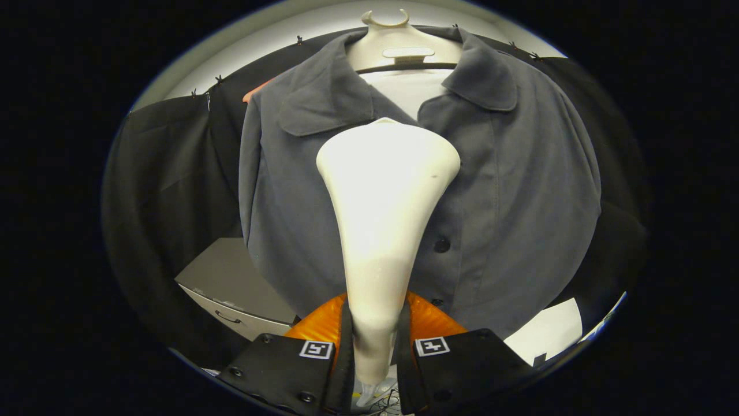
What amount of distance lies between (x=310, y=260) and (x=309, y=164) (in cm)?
11.4

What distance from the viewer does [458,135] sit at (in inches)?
4.91

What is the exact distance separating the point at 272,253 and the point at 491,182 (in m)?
0.225

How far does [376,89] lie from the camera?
11.7 cm

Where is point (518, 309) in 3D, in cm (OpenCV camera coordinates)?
(21.0, 15.8, 17.9)

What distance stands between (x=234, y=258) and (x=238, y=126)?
84.1cm

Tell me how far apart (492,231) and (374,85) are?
0.182m

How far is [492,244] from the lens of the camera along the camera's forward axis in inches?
6.31

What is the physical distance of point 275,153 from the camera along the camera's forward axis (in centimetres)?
15.3

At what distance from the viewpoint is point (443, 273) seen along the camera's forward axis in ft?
0.573

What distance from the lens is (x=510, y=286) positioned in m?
0.174

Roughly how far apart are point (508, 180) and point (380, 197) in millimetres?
121

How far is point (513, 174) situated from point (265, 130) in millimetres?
239

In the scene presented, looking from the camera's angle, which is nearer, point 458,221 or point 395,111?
point 395,111

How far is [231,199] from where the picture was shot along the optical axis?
2.979 feet

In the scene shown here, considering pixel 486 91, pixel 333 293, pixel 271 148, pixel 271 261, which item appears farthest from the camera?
pixel 333 293

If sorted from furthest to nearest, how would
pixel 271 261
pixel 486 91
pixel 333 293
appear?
1. pixel 333 293
2. pixel 271 261
3. pixel 486 91

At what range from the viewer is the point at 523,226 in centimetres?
14.8

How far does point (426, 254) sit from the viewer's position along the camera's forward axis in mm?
171

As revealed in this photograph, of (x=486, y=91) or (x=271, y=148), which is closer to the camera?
(x=486, y=91)

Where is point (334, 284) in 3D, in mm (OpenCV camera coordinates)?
(-46, 91, 201)

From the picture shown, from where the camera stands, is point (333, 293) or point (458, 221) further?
point (333, 293)

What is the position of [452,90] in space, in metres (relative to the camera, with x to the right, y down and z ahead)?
(0.060, -0.111, 0.106)
